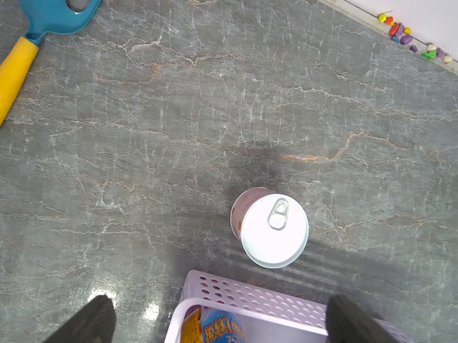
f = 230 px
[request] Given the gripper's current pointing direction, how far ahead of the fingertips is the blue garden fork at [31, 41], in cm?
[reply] about 22.5 cm
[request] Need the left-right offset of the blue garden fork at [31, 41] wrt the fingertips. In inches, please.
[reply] left: 7.9 in
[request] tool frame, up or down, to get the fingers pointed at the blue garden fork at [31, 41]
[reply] up
